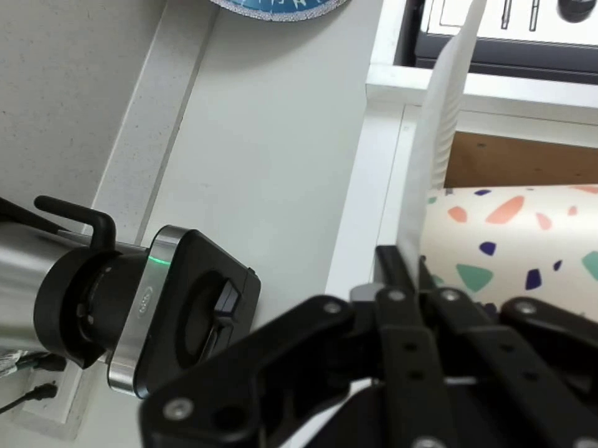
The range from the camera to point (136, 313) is 44.0 centimetres.
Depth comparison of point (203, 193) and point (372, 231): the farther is point (203, 193).
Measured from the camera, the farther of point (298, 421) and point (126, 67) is point (126, 67).
